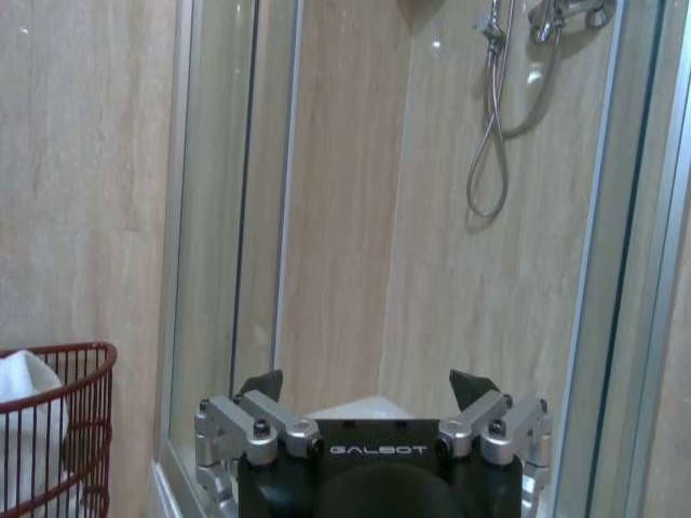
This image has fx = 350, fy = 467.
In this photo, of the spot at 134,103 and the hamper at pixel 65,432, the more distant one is the spot at 134,103.
